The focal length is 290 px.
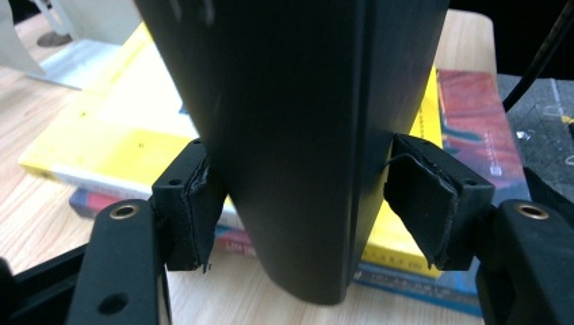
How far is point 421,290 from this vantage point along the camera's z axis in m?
0.138

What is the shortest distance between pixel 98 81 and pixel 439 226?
0.210 meters

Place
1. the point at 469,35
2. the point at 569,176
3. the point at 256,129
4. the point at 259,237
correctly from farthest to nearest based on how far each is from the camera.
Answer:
the point at 569,176
the point at 469,35
the point at 259,237
the point at 256,129

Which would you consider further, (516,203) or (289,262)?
(289,262)

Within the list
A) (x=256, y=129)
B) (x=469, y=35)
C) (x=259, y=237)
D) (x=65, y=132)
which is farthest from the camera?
(x=469, y=35)

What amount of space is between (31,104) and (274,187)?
33.4 cm

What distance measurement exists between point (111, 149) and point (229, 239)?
3.28 inches

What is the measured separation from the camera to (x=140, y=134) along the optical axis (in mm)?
167

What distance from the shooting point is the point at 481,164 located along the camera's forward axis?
168 millimetres

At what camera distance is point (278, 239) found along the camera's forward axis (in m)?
0.090

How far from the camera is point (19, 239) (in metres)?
0.197

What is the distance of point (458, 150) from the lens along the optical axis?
176 mm

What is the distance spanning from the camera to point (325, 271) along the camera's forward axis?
0.096 meters

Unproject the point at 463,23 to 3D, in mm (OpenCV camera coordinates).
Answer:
(229, -181, 378)

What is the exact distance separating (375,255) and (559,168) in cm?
128.8

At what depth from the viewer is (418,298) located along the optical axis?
0.164 m

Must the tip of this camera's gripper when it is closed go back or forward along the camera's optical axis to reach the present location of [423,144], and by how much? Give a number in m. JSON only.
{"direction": "back", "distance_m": 0.020}

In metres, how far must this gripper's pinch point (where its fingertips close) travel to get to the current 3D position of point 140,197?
0.095

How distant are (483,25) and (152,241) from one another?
46.6cm

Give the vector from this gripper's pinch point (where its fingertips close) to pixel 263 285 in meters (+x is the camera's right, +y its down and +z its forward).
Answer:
(-0.024, 0.071, 0.064)

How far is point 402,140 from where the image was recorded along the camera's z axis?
0.306ft

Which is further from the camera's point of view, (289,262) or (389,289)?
(389,289)

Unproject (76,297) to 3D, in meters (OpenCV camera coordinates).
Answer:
(-0.036, 0.023, 0.049)

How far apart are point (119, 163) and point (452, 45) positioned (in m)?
0.369

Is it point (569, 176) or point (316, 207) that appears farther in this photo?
point (569, 176)

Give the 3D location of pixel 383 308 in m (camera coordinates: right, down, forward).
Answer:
(0.055, 0.083, 0.166)

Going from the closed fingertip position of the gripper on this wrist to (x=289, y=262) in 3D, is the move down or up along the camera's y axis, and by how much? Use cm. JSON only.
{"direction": "down", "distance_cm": 3.1}
